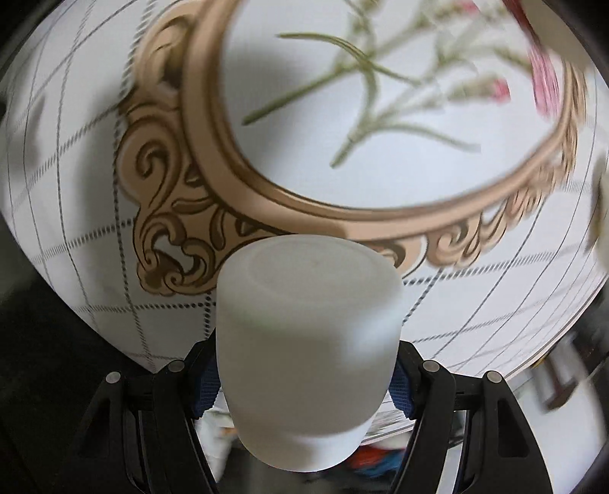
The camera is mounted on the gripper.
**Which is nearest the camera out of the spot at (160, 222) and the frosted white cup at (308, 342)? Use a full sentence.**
In this photo, of the spot at (160, 222) and the frosted white cup at (308, 342), the one closer to the camera is the frosted white cup at (308, 342).

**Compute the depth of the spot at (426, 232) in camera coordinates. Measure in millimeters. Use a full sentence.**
The spot at (426, 232) has a depth from the camera of 119 mm.

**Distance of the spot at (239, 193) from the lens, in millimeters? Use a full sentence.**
The distance between the lens and the spot at (239, 193) is 109 mm.

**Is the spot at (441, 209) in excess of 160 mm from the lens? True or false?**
false

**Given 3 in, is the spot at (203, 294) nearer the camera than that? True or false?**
false

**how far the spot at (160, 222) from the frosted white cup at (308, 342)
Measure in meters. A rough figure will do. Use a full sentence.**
In the real scene, the spot at (160, 222) and the frosted white cup at (308, 342) are separated by 0.11 m, point to point.

